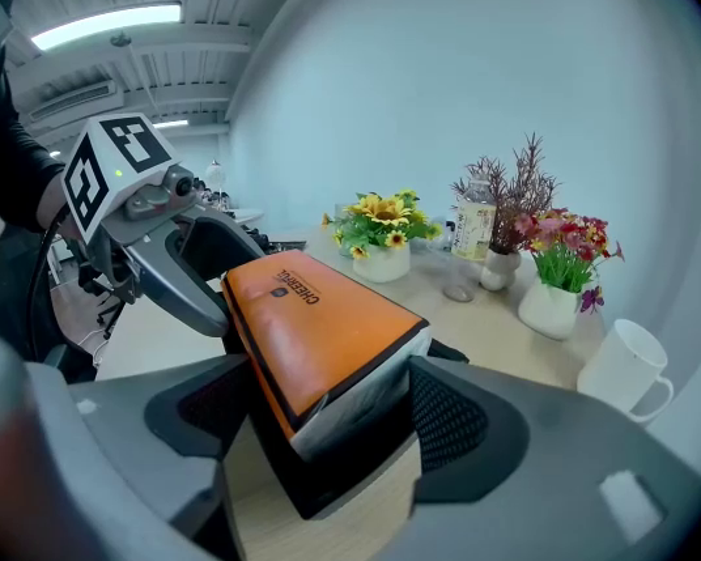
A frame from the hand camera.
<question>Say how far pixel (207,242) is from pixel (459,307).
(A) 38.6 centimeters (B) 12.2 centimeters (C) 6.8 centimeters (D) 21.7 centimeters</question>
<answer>(A) 38.6 centimeters</answer>
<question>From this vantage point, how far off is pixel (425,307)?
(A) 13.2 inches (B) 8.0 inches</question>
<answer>(A) 13.2 inches</answer>
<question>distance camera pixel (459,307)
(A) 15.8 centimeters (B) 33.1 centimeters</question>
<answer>(B) 33.1 centimeters</answer>
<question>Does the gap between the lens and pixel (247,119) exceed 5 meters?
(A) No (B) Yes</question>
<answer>(A) No</answer>
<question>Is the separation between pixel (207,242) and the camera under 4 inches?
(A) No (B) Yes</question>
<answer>(A) No</answer>
